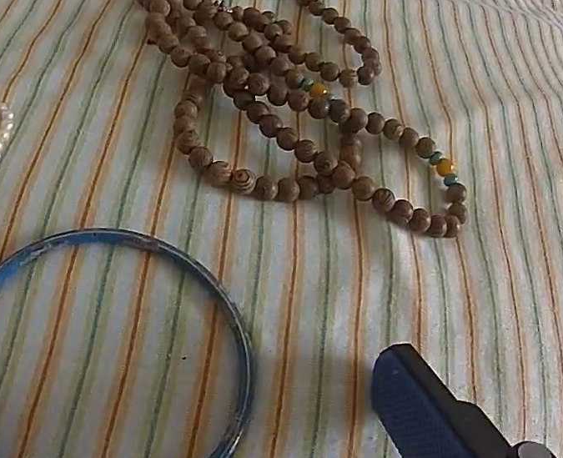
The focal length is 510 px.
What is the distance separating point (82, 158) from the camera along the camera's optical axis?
134 mm

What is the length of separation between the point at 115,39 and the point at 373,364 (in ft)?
0.432

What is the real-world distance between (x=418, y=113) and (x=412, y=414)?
0.360 feet

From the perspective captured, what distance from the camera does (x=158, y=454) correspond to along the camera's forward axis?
4.04 inches

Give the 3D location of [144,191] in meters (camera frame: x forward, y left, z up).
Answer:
(0.134, 0.036, 0.010)

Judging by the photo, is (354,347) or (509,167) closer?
(354,347)

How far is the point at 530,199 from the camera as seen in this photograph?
16.8 centimetres

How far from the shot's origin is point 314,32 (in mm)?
185

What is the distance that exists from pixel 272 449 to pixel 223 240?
0.177 ft

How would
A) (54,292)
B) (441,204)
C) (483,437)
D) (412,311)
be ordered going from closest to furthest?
(483,437), (54,292), (412,311), (441,204)

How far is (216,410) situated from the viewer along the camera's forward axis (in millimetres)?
110

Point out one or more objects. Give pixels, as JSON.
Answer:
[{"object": "wooden bead necklace", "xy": [285, 97]}, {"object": "blue bangle", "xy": [103, 369]}]

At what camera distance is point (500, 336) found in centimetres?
13.8

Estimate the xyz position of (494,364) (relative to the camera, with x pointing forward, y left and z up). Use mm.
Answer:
(133, -61, -38)

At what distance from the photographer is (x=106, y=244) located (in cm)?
12.3

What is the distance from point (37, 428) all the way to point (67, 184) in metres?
0.065

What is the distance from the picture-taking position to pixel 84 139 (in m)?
0.138

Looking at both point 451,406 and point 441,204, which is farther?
point 441,204
